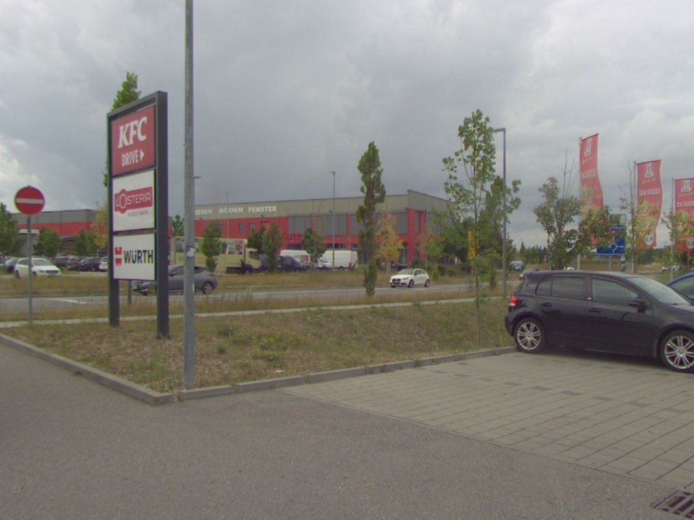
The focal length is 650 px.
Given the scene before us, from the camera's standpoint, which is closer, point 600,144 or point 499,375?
point 499,375

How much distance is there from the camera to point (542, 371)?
923 cm

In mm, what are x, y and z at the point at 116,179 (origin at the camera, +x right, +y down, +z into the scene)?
(-4765, -1607, 13321)

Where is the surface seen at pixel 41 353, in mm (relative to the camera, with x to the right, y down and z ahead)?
(-4589, 1355, 9630)

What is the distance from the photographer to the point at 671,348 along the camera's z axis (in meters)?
9.77

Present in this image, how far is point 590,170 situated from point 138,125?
17.4 m

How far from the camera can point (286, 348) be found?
10.8 m

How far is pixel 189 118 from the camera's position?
772cm

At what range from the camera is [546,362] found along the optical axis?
33.4 feet

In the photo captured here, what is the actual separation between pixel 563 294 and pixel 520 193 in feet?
24.4

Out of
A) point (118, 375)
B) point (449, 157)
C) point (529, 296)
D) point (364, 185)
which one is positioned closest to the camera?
point (118, 375)

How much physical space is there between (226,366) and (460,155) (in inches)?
439

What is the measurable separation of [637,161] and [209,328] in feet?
81.3

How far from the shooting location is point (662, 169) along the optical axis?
1167 inches

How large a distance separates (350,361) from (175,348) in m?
3.05

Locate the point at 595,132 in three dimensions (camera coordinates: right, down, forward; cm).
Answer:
(911, -451, 2382)

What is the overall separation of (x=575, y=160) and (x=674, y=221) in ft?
48.0

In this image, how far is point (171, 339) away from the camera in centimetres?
1151

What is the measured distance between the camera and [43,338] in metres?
11.5

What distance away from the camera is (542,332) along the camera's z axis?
37.5 ft

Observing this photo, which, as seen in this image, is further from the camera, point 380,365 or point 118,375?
point 380,365

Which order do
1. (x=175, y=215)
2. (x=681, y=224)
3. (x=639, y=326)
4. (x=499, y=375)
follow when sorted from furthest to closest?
(x=175, y=215)
(x=681, y=224)
(x=639, y=326)
(x=499, y=375)
